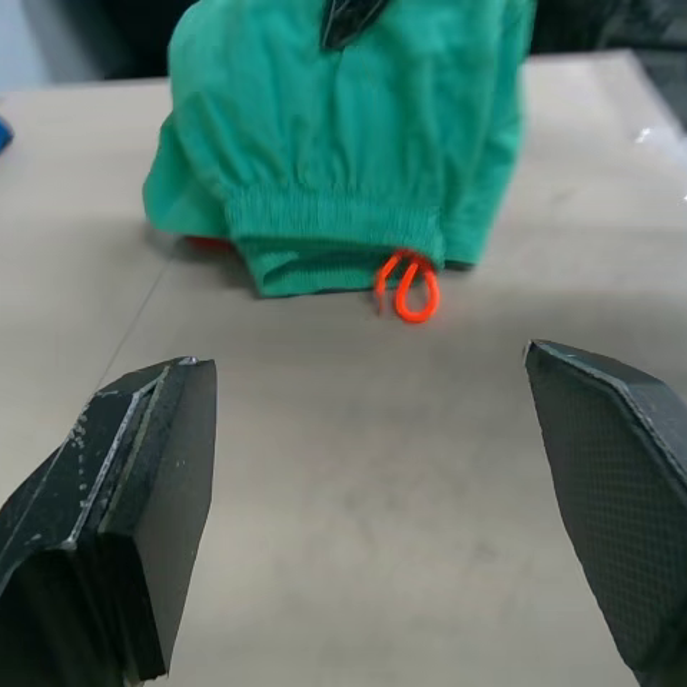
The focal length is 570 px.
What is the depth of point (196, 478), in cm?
8.2
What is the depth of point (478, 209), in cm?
35.0
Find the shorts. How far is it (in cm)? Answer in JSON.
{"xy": [341, 128], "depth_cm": 32.6}
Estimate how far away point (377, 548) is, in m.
0.228
